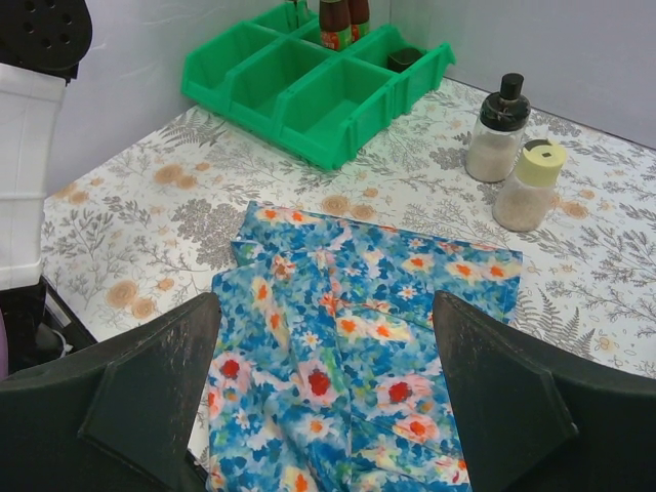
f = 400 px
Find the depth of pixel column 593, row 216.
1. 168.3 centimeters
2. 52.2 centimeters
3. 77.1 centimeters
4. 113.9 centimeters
2
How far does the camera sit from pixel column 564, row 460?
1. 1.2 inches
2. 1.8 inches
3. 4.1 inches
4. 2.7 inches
4
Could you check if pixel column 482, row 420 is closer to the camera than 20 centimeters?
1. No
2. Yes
2
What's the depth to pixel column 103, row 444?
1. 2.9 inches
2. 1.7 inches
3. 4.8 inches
1
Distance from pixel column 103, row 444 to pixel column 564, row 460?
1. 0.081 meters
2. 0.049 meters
1
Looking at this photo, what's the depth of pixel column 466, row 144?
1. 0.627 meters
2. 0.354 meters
1
